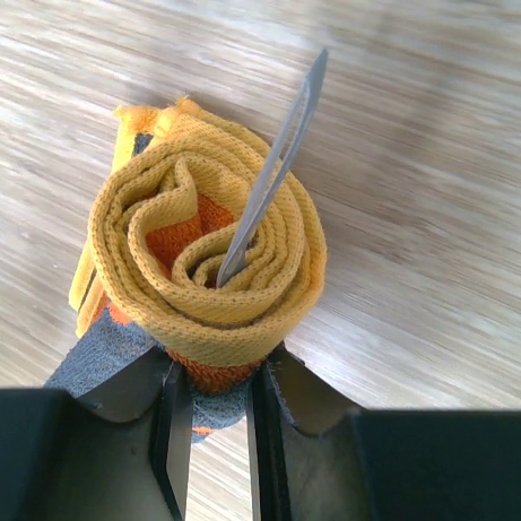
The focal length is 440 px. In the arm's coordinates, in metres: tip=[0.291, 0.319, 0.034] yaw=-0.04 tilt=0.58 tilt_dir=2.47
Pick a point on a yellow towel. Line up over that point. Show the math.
Yellow towel: pixel (202, 161)
Going straight down, the gripper lands at: (248, 292)
Error right in the picture ≈ -0.003 m
Error up in the picture ≈ 0.056 m
Picture right, in the arm's axes = (cos(yaw), sin(yaw)) = (cos(-0.04), sin(-0.04)) = (0.999, -0.040)
Picture up, in the arm's axes = (-sin(yaw), cos(yaw)) = (0.040, 0.999)
Move = error right · picture right + error up · picture up = -0.003 · (0.999, -0.040) + 0.056 · (0.040, 0.999) = (-0.001, 0.056) m
Goal = tip + move = (0.291, 0.319) + (-0.001, 0.056) = (0.290, 0.375) m
Length of the move = √((-0.001)² + 0.056²) = 0.056 m
Lined up already (within 0.02 m)? 0.056 ≥ 0.02, so no
